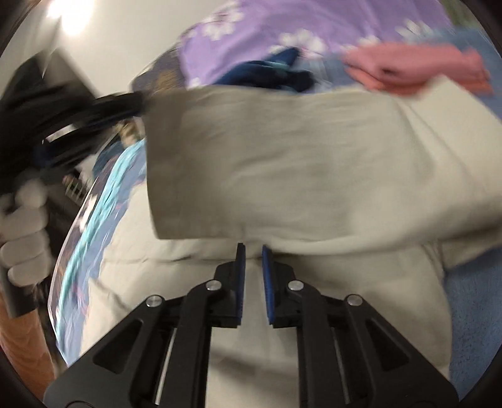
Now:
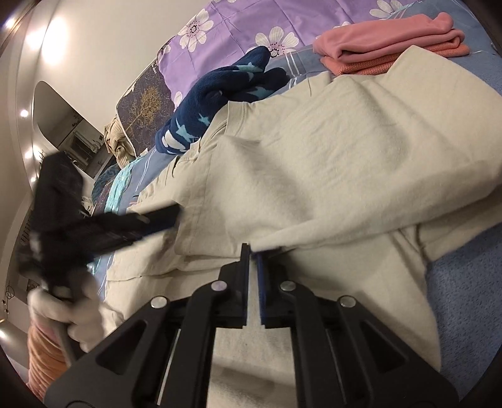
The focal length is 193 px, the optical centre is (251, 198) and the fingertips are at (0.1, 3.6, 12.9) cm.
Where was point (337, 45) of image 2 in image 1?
[374, 63]
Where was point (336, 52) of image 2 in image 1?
[373, 69]
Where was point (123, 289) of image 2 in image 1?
[123, 271]
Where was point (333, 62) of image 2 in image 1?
[365, 77]
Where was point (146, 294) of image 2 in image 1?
[152, 278]
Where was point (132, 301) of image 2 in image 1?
[133, 284]
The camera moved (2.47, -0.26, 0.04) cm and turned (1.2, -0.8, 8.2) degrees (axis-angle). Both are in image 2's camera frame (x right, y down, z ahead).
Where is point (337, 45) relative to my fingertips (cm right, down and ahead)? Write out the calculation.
Match in image 1: (374, 63)
Lens distortion: too large to triangulate
Depth by eye ≈ 12.9 cm
Right of the camera ≈ 8.3 cm
Down from the camera ≈ -14.8 cm
From the fingertips = (right, down, depth) - fingertips = (8.3, -14.8, 12.9) - (0.1, 3.6, 12.9) = (8.2, -18.4, 0.0) cm
Between the fingers? no
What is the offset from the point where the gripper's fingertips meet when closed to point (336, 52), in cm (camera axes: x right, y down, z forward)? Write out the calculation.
Match in image 1: (373, 69)
Lens distortion: too large to triangulate
Depth by eye ≈ 12.9 cm
Right of the camera ≈ 7.9 cm
Down from the camera ≈ -13.6 cm
From the fingertips = (right, down, depth) - fingertips = (7.9, -13.6, 12.9) - (0.1, 3.6, 12.9) = (7.8, -17.2, 0.0) cm
Between the fingers? no
